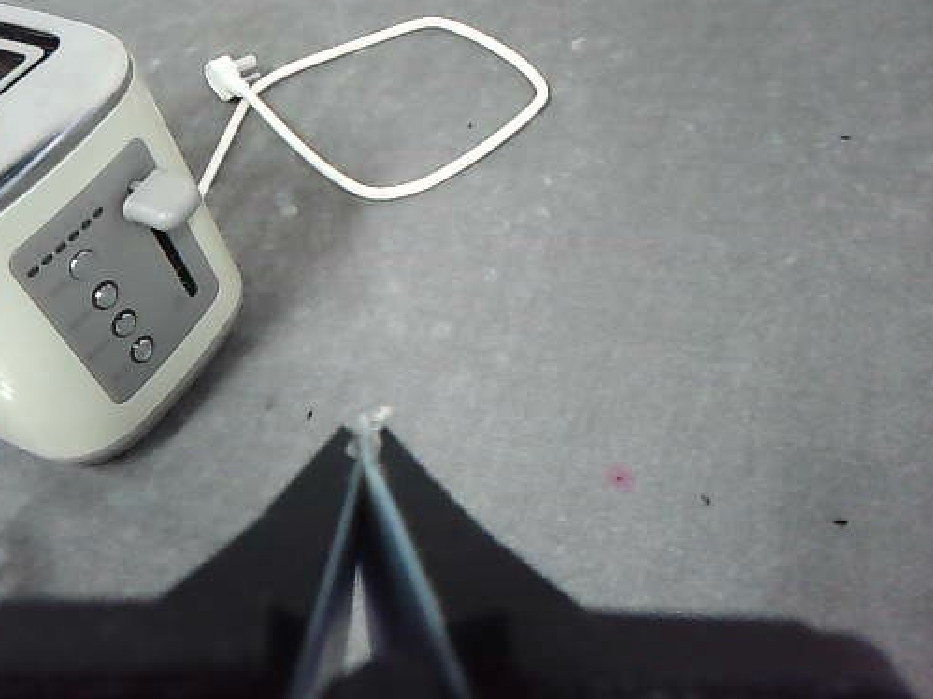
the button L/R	left
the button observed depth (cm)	37.3
